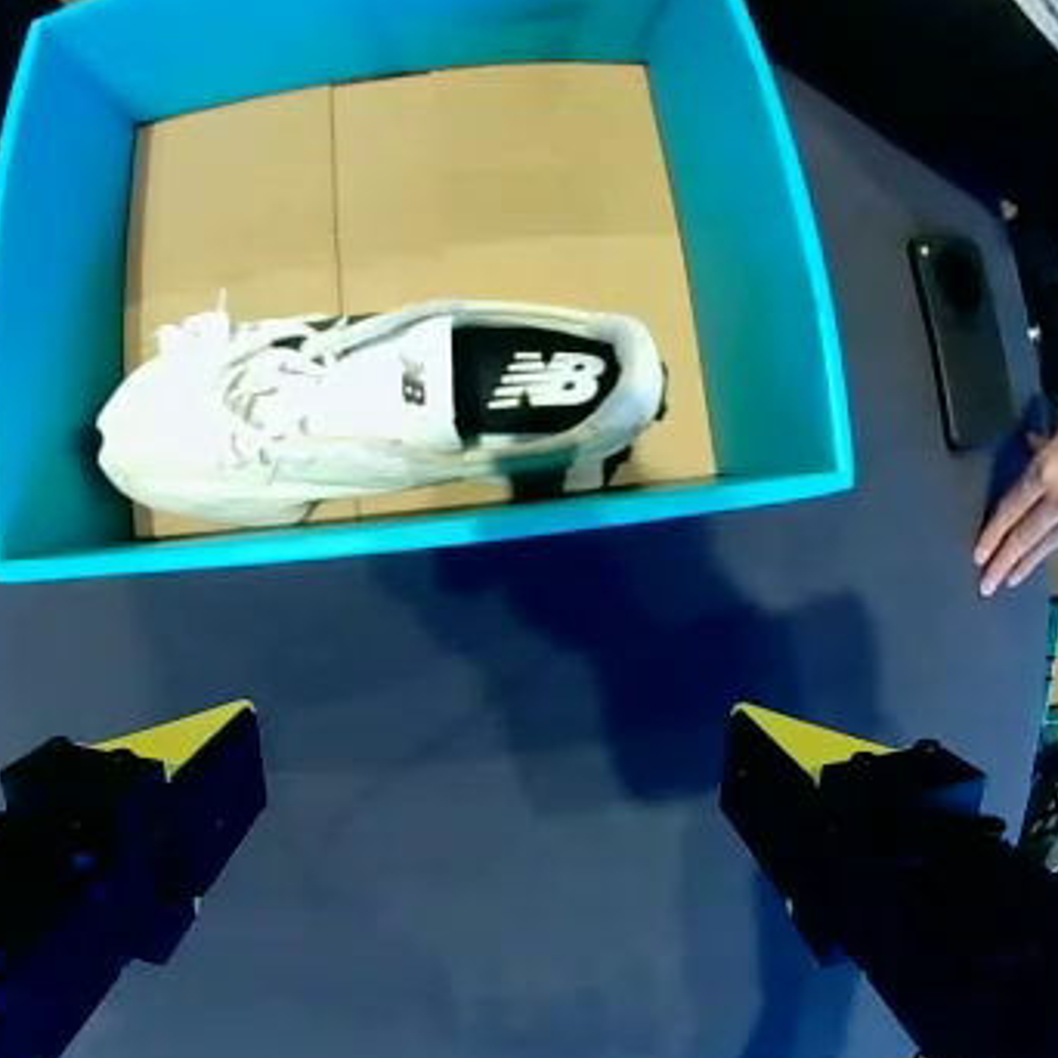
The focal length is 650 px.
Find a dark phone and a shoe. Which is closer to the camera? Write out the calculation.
Dark phone: pixel (963, 329), depth ≈ 38.0 cm
Shoe: pixel (255, 422), depth ≈ 27.4 cm
Depths: 27.4 < 38.0
Answer: shoe
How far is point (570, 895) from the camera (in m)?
0.367
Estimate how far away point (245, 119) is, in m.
0.361
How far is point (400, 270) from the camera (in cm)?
36.7
